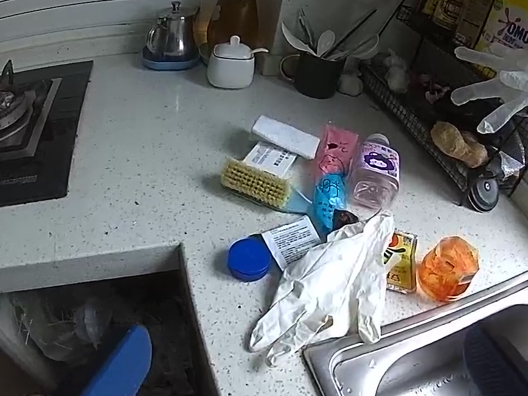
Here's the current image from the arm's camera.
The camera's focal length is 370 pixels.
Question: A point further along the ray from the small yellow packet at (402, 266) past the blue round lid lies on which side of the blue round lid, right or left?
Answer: left

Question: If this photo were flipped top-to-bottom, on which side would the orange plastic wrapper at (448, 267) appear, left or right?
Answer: right

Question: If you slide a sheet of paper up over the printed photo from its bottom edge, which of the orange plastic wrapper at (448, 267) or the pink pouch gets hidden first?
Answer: the orange plastic wrapper

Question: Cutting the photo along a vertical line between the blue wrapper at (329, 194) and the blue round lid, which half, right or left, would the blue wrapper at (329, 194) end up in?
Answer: right

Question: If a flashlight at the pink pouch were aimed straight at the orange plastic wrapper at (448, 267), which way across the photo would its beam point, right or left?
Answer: right

